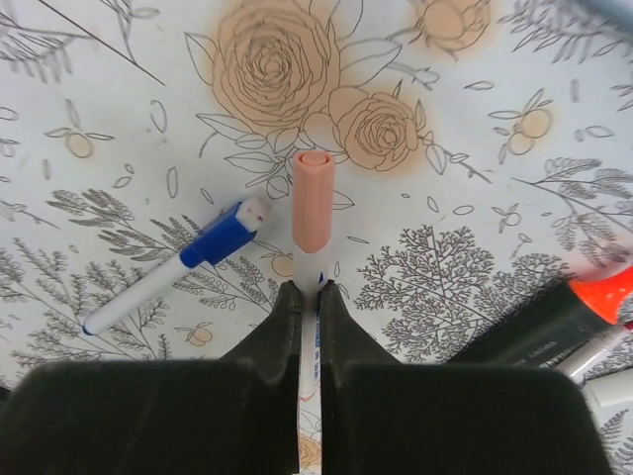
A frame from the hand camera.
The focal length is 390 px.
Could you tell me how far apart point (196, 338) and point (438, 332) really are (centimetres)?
Roughly 12 cm.

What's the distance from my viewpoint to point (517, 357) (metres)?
Roughly 0.17 m.

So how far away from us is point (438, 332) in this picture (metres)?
Roughly 0.18 m.

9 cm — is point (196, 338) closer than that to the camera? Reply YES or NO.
NO.

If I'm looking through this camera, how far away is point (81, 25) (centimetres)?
Roughly 12 cm.

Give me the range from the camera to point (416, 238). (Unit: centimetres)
Roughly 15 cm.

